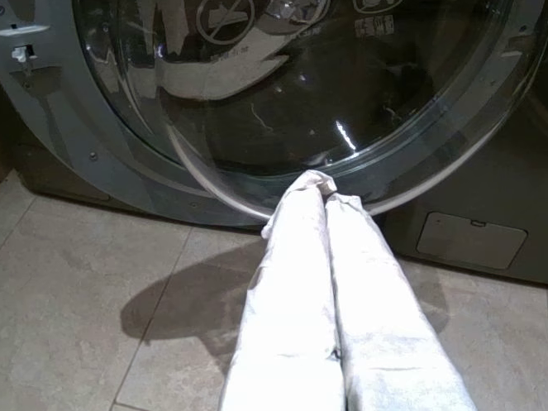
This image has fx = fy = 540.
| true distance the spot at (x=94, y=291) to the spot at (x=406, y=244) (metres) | 0.591 |
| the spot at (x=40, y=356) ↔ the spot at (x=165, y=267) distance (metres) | 0.272 |
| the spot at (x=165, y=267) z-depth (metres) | 1.050 |
